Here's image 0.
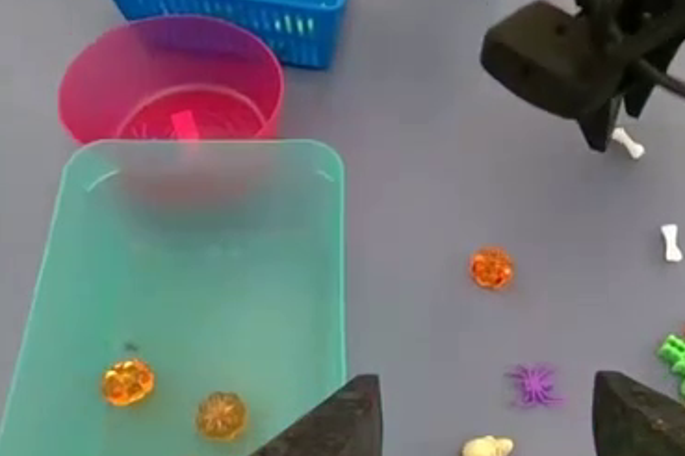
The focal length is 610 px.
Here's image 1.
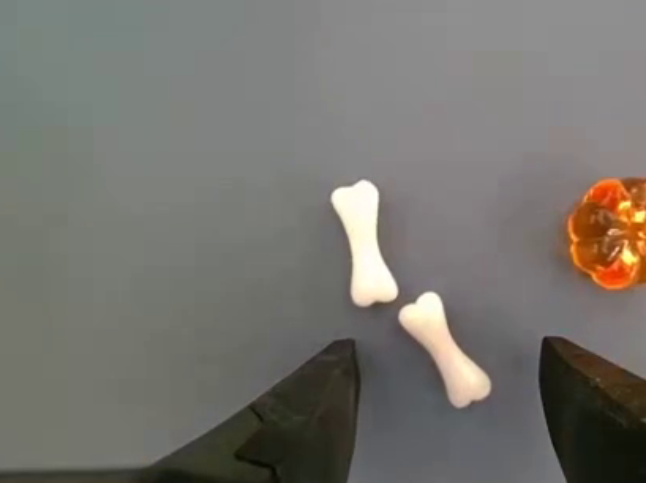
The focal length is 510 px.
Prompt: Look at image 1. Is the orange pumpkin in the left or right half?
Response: Right.

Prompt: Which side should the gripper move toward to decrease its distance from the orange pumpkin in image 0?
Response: Right.

